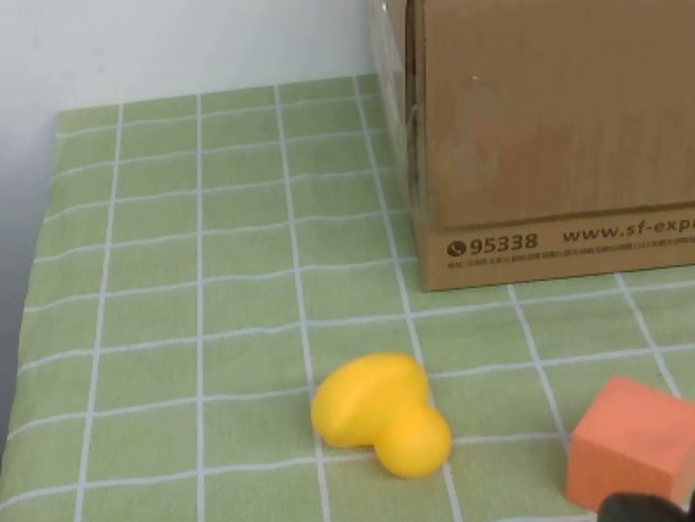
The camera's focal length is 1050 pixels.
Q: How far is the spot at pixel (208, 212) from where the picture was taken? Tell me briefly.
A: The depth is 595 mm.
Q: Is the spot at pixel (461, 84) nearer to the camera than the spot at pixel (653, 278), or the other way round? Tell me briefly.
A: The closer one is the spot at pixel (461, 84).
Q: Along the viewing direction, how far away is the spot at pixel (191, 372)? Tell me briefly.
A: Close to 489 mm.
Q: Depth to the spot at pixel (603, 23), please. Tell me briefly.
A: That's 430 mm.
